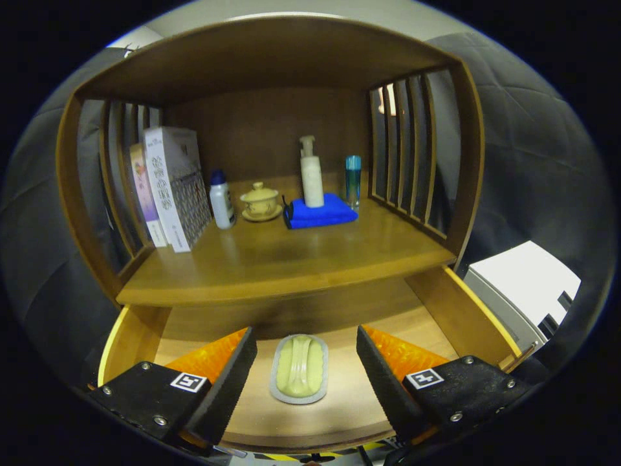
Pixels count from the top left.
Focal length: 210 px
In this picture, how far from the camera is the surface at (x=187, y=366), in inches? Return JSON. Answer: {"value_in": 3.0}
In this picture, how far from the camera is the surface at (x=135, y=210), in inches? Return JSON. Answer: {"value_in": 11.3}
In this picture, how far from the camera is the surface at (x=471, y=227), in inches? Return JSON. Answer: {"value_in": 9.9}
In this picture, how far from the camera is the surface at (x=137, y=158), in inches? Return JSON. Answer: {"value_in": 10.2}
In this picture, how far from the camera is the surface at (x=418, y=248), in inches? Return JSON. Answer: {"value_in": 12.0}
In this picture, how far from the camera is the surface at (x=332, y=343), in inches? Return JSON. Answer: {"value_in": 10.8}
